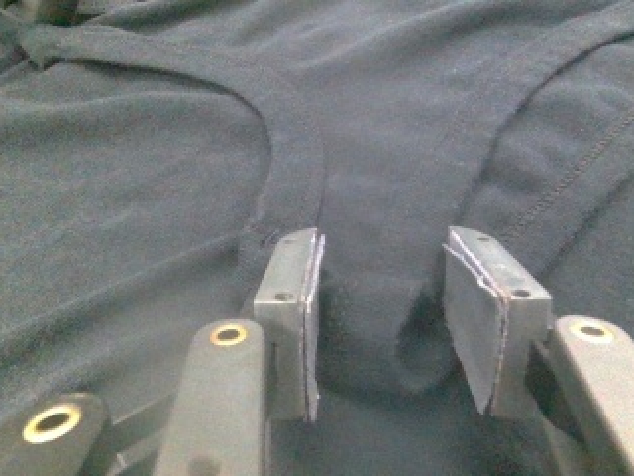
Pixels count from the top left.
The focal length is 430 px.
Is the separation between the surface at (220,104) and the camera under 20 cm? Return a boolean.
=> true
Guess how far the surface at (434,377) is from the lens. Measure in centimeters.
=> 8.5 cm or so.
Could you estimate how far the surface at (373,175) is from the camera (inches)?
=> Looks like 4.5 in.
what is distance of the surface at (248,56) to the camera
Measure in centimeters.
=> Around 16.3 cm.
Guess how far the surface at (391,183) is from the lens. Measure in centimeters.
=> That's 11.3 cm.
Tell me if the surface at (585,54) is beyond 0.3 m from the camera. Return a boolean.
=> false
